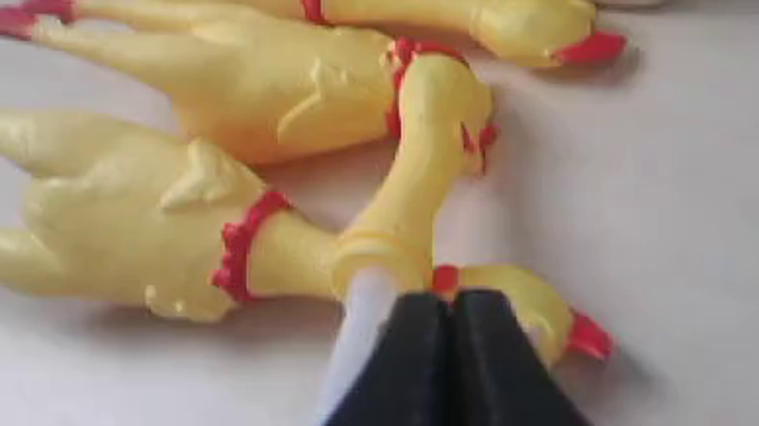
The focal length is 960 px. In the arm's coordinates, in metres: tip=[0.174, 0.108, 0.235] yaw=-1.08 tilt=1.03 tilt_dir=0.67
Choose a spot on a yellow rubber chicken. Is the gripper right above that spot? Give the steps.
Yellow rubber chicken: at (143, 217)
Going straight down, the gripper lands: below the picture
Offset right in the picture ≈ -0.194 m
Offset up in the picture ≈ 0.167 m
Picture right, in the arm's axes = (cos(yaw), sin(yaw)) = (cos(-1.08), sin(-1.08)) = (0.471, -0.882)
Picture up, in the arm's axes = (-sin(yaw), cos(yaw)) = (0.882, 0.471)
Move = offset right * picture right + offset up * picture up = -0.194 * (0.471, -0.882) + 0.167 * (0.882, 0.471) = (0.056, 0.250) m
Goal = tip + move = (0.174, 0.108) + (0.056, 0.250) = (0.230, 0.358) m
Length of the move = sqrt(0.056^2 + 0.250^2) = 0.256 m
Lined up (within 0.02 m)? 0.256 >= 0.02, so no
